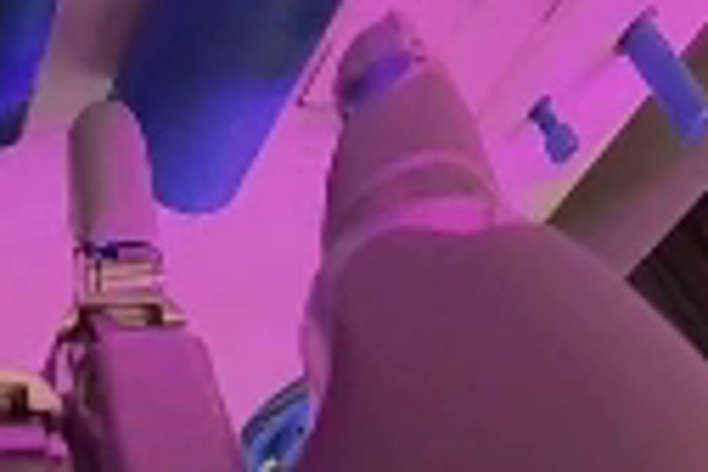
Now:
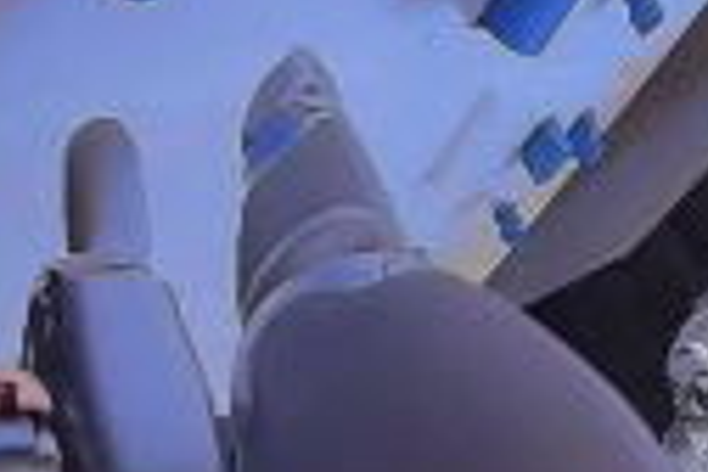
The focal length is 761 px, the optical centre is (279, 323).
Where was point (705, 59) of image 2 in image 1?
[621, 181]
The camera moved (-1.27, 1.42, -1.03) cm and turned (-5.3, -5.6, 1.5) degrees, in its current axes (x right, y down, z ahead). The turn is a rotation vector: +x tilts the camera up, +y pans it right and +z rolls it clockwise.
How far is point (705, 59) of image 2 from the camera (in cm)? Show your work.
Match in image 1: (621, 181)
Lens distortion: too large to triangulate
Depth by eye ~ 44.3 cm
